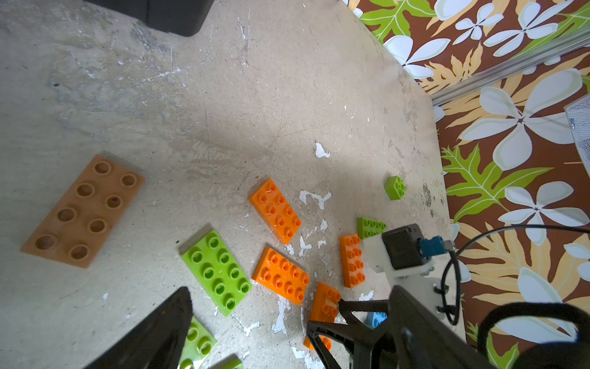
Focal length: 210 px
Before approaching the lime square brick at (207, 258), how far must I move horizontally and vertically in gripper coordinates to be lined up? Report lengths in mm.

71 millimeters to the left, then 44 millimeters down

